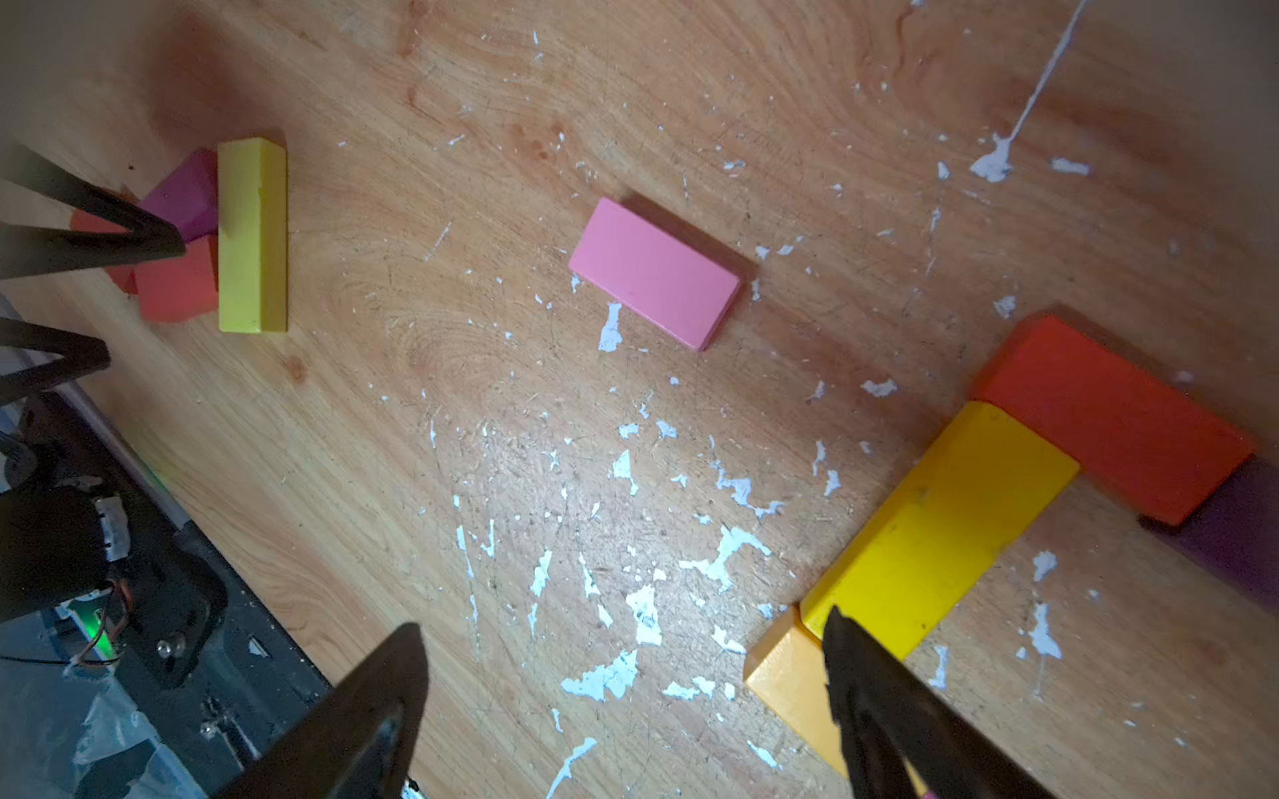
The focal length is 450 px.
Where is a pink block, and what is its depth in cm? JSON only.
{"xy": [654, 274], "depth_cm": 16.5}
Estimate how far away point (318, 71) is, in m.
0.226
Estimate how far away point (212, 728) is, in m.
0.261
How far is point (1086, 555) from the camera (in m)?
0.144
